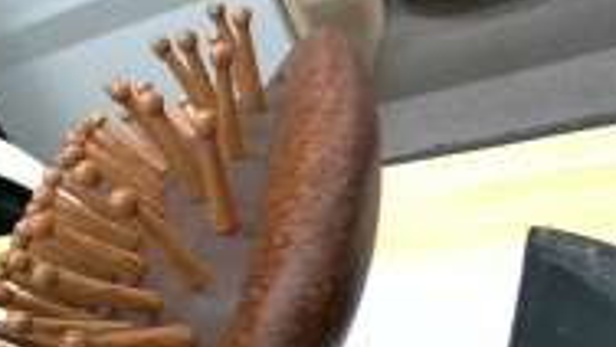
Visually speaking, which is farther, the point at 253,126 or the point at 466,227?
the point at 466,227

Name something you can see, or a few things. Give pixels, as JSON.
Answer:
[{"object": "brush", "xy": [221, 322]}]

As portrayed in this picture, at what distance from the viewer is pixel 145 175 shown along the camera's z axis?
0.280 ft

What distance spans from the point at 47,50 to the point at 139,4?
254 mm

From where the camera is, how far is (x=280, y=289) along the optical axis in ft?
0.232

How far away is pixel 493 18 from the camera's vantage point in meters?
1.721

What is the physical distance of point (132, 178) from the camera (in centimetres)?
8.4

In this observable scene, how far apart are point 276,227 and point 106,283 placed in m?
0.020

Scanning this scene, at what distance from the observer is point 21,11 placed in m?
1.432

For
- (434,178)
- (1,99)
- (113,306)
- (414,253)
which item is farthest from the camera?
(1,99)

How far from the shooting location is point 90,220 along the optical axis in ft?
0.265

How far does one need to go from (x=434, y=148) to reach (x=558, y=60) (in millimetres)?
302

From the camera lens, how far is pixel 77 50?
1473 millimetres

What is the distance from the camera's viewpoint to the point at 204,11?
1.385 m

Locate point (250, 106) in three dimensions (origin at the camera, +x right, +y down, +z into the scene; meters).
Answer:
(-0.007, -0.008, 0.086)

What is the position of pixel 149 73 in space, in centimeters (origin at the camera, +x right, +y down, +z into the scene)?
(-33.7, -21.1, 148.6)

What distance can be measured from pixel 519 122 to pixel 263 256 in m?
1.369

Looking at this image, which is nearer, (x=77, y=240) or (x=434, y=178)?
(x=77, y=240)
